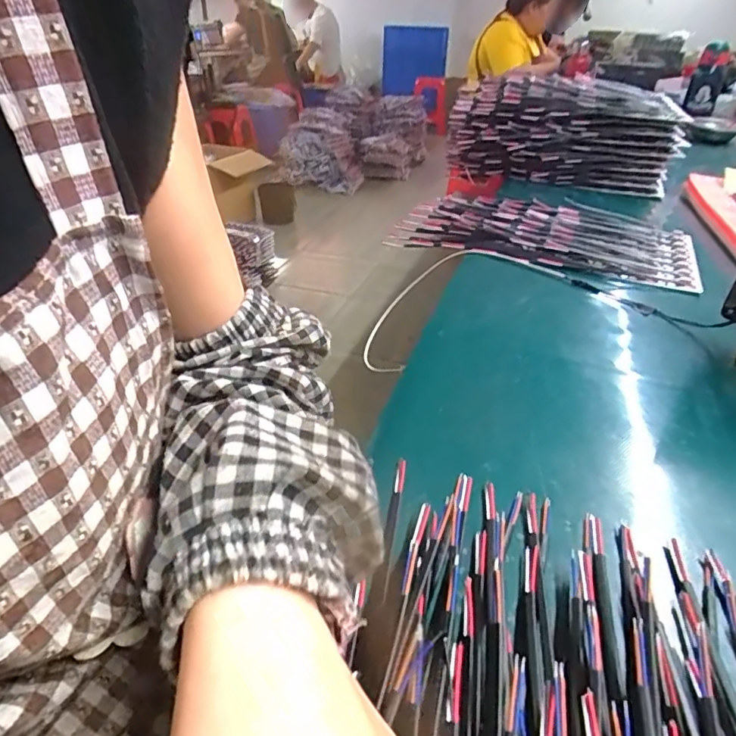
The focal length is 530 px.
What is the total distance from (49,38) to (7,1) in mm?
12

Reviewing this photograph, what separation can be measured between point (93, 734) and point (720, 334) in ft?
1.770

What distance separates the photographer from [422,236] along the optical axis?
2.300 ft

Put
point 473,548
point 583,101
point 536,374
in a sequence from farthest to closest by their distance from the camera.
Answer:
point 583,101
point 536,374
point 473,548

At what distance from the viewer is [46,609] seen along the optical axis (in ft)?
0.582

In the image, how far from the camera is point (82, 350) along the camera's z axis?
174mm

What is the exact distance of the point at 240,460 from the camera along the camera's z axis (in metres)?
0.189

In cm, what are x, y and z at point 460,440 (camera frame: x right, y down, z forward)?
(6.5, 5.0, 37.1)

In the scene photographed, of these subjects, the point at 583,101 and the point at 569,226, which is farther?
the point at 583,101

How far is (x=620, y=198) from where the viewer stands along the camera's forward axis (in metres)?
0.873

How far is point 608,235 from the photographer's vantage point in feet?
2.240

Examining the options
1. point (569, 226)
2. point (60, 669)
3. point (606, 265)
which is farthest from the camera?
point (569, 226)

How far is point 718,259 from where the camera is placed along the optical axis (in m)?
0.694

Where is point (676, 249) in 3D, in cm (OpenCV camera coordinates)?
(39.0, -15.0, 67.3)

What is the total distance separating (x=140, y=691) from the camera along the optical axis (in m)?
0.245

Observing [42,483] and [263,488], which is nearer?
[42,483]

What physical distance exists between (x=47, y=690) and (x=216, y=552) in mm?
108

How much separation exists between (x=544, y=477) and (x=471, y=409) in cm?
7.5

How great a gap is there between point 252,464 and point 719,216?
83.7 centimetres

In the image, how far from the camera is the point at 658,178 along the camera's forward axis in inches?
34.59

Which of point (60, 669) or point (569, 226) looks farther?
point (569, 226)

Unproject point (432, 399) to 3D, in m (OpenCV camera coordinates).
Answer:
(0.049, 0.024, 0.400)

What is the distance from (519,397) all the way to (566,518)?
11.5 cm
